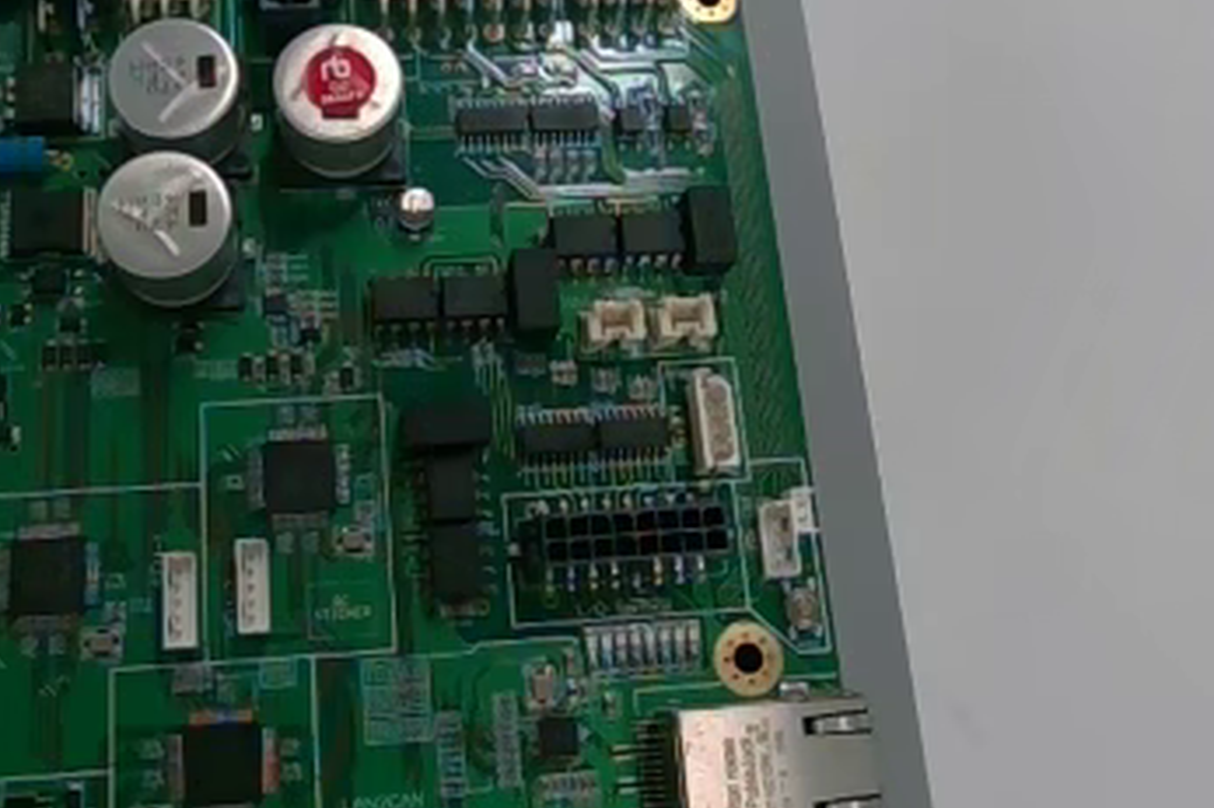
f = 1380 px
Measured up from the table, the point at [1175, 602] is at 0.000 metres.
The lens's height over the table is 0.329 metres.
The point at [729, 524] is 0.141 metres above the table.
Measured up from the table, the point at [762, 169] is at 0.142 metres.
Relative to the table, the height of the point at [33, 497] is 0.140 metres.
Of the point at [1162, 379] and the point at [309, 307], the point at [1162, 379] is lower.
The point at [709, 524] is 0.142 metres above the table.
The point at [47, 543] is 0.140 metres above the table.
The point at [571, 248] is 0.145 metres above the table.
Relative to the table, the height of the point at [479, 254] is 0.142 metres.
